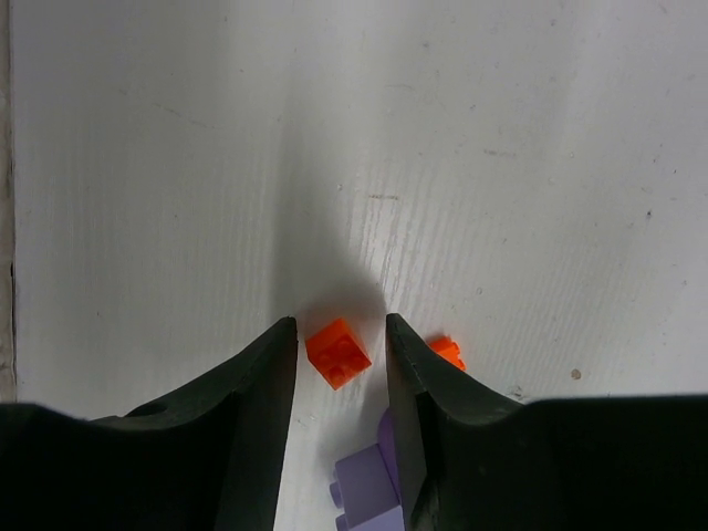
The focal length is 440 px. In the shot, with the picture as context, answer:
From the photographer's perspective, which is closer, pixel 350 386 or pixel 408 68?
pixel 408 68

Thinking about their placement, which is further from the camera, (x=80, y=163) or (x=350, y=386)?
(x=350, y=386)

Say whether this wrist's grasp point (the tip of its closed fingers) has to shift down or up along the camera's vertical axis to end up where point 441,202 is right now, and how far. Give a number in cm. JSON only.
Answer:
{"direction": "up", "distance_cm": 4.2}

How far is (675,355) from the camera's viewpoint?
190 mm

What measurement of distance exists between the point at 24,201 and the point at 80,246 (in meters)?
0.019

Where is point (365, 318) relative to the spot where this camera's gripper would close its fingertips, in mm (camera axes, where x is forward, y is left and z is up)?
(7, -8, 2)

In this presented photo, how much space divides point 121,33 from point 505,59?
0.114 meters

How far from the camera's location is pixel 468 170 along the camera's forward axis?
0.148 meters

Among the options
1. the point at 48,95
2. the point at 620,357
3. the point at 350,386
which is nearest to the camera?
the point at 48,95

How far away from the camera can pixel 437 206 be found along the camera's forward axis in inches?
5.88

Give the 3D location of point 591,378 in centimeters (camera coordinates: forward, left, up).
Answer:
(18.4, -10.0, -4.7)

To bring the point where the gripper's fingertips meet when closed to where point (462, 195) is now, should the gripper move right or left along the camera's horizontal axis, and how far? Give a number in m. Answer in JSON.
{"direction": "right", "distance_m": 0.042}

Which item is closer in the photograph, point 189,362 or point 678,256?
point 189,362

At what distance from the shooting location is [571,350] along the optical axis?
0.178 metres

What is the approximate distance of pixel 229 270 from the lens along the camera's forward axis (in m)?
0.142

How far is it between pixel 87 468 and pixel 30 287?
120 millimetres

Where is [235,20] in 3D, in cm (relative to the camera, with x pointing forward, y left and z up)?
(12.2, 3.4, 7.0)

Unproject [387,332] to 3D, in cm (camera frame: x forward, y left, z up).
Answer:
(13.3, -0.9, -1.9)

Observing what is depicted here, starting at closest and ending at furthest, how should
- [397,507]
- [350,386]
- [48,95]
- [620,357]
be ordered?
[48,95], [397,507], [350,386], [620,357]

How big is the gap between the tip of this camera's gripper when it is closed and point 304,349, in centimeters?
1.7

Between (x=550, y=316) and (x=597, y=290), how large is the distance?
22 mm

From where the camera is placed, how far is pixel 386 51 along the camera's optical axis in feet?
0.433

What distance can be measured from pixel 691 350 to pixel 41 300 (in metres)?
0.253

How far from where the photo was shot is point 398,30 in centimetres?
13.1

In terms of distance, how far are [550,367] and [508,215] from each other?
2.71 inches

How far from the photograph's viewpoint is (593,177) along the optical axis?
0.516 ft

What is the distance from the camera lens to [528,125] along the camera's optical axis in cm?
14.7
